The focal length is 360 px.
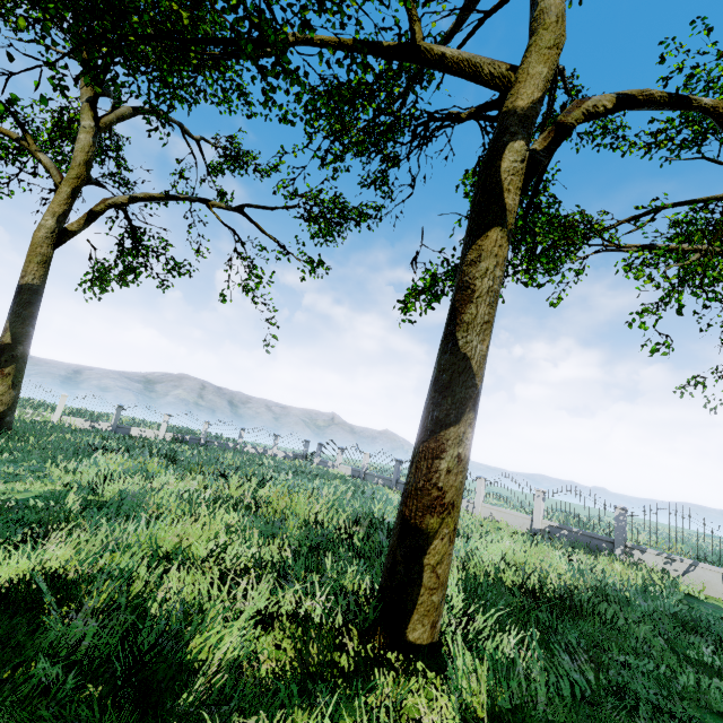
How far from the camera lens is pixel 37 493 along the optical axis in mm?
8977

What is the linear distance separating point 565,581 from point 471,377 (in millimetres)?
7258

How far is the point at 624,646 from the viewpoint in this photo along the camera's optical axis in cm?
657

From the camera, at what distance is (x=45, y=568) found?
5086mm

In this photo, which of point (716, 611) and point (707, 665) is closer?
point (707, 665)

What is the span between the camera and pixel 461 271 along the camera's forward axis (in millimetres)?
5656

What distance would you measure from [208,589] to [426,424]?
3.83m

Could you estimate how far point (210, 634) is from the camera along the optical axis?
4.12 meters

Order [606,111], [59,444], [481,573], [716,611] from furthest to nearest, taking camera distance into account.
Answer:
[59,444] → [716,611] → [481,573] → [606,111]

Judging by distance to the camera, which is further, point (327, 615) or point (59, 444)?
point (59, 444)

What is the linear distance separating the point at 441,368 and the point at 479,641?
13.7 ft

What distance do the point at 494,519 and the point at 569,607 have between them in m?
11.8

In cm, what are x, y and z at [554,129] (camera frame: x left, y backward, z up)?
(-359, -673, 432)

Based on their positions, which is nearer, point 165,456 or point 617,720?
point 617,720

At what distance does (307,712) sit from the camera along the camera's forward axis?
339 cm

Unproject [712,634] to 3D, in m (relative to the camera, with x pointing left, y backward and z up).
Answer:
(-7.70, -7.93, -5.99)

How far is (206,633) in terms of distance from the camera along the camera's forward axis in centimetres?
440

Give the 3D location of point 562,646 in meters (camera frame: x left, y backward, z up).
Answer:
(-3.04, -5.48, -4.32)

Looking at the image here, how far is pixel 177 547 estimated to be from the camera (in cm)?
637

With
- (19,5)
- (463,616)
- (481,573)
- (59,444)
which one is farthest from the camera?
(19,5)

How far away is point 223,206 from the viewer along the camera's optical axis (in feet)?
70.7

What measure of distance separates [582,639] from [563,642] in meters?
0.81

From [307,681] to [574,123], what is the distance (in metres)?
9.42
